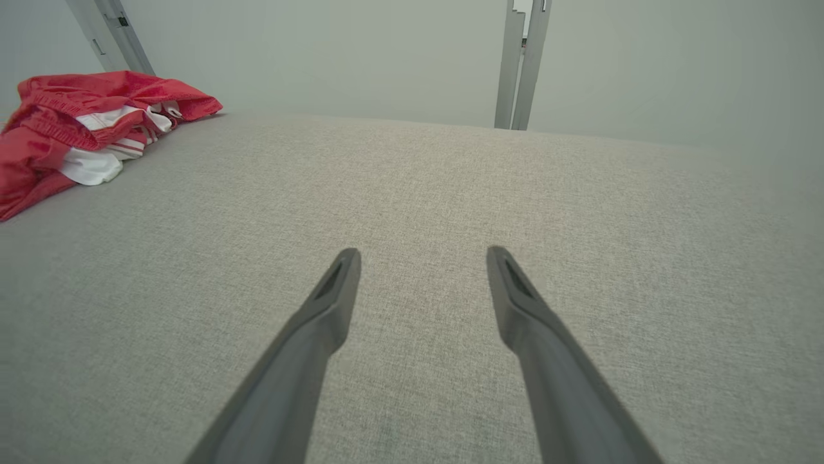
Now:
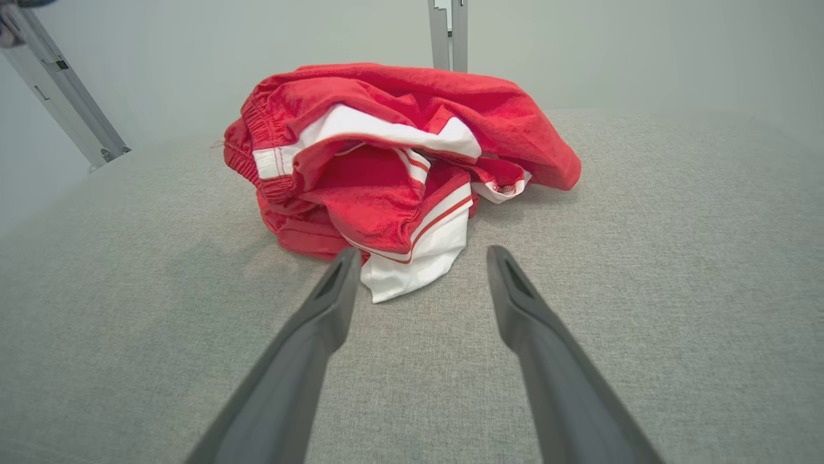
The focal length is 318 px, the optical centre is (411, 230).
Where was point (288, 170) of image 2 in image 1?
moved
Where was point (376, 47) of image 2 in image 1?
[441, 46]
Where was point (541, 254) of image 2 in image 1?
[638, 334]
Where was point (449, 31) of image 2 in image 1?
[524, 38]
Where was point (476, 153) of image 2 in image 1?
moved
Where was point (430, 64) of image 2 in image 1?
[496, 72]
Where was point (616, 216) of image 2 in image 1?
[731, 297]
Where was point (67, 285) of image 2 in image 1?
[80, 261]
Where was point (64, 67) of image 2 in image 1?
[125, 24]
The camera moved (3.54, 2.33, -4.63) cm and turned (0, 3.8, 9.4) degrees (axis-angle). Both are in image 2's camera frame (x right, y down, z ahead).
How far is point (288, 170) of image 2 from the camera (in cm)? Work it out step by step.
Same point in image 1: it moved, so can't triangulate
Depth ≈ 22.0 cm
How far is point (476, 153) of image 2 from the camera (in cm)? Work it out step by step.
Same point in image 1: it moved, so can't triangulate
Depth ≈ 24.9 cm
